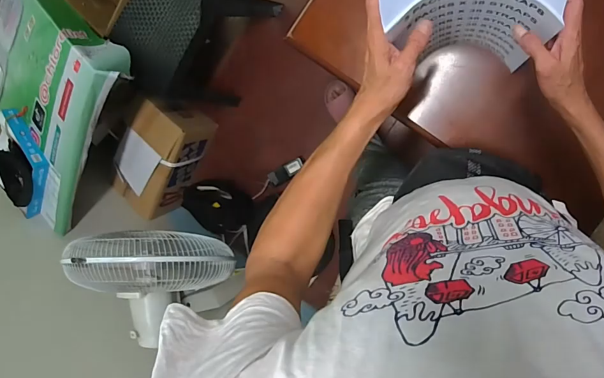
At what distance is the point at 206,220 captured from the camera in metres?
1.60

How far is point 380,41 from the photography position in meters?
0.40

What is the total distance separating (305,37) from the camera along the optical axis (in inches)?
26.56

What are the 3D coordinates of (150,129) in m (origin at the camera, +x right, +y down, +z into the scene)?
(-0.605, -0.209, 1.447)

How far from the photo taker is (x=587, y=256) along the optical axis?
24.9 cm

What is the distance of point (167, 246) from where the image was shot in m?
0.97

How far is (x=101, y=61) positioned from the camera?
0.98 meters

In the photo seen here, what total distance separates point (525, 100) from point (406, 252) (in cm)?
44.0

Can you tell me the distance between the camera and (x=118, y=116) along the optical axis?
143.2 cm

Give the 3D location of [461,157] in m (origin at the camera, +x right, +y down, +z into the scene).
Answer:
(0.234, -0.044, 0.544)

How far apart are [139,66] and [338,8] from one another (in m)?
0.87

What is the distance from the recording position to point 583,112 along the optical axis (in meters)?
0.35

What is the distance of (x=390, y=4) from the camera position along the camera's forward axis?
346mm

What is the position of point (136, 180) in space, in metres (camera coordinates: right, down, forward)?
(-0.702, -0.015, 1.546)

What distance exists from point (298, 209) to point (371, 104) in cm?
14.3
